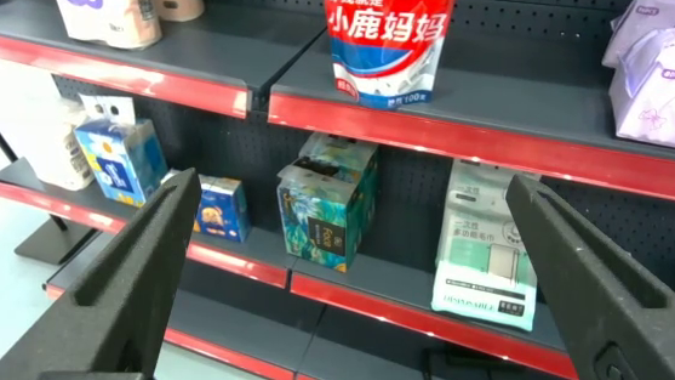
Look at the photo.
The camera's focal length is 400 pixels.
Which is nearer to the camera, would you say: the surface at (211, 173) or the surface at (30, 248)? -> The surface at (211, 173).
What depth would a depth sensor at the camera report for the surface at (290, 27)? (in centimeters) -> About 67.9 centimeters.
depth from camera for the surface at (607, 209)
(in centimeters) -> I'd say 77.7 centimeters.
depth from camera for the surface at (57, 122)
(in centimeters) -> Roughly 80.6 centimeters.
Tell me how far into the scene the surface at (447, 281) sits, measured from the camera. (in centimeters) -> 70.5 centimeters from the camera.
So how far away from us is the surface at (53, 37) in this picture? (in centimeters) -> The surface at (53, 37) sits about 61.5 centimeters away.
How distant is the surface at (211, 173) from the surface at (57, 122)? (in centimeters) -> Straight line: 32.4 centimeters.
